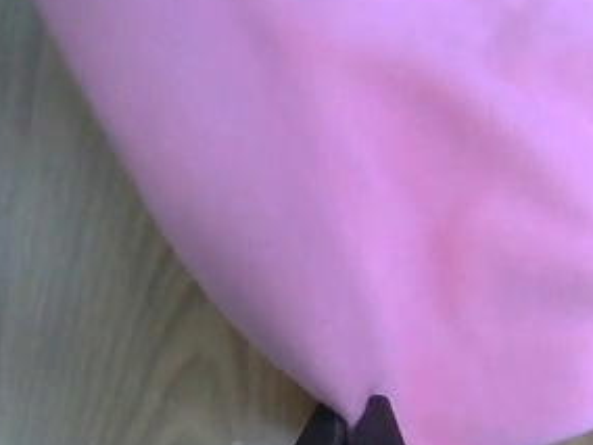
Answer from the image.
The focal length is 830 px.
[request] how far is it the spot at pixel [51, 99] to the spot at pixel [9, 128]
Use cm.
[reply] Close to 1.0cm.
[request] What distance is the spot at pixel [462, 239] from the camera at in cm?
[reply] Estimated at 19.0cm.
[request] Would the spot at pixel [97, 404] be more than 9cm from the camera in this shot?
[reply] yes
[request] Tell me the distance between the spot at pixel [543, 189] and the spot at pixel [268, 145]. Use cm.
[reply] About 6.4cm apart.
[request] Give the depth of the spot at pixel [268, 145] relative to the camera. Use cm.
[reply] Its depth is about 18.3cm.
[request] How far is the spot at pixel [97, 404] located from the spot at pixel [462, 239] in cm?
[reply] Approximately 9.1cm.
